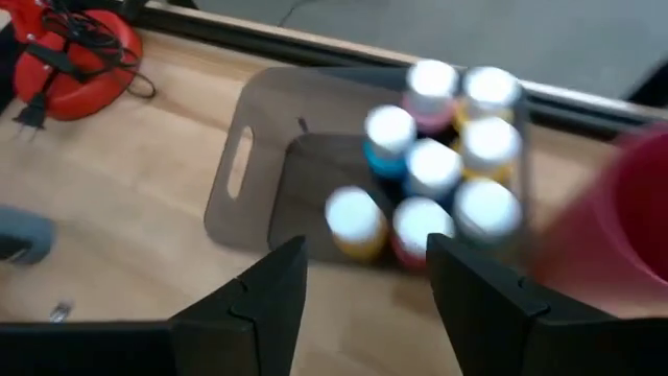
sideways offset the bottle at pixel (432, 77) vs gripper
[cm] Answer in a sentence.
Relative to the jaws, the side-to-side position of the bottle at pixel (432, 77) is 4.4 cm to the right.
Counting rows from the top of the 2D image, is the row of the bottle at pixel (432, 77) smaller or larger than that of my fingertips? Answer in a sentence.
The row number is smaller for the bottle at pixel (432, 77).
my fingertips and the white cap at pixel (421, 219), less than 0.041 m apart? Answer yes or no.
no
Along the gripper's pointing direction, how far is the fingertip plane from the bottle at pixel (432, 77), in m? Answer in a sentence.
The gripper's remaining advance to be level with the bottle at pixel (432, 77) is 0.117 m.
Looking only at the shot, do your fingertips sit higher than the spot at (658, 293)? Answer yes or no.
Yes.
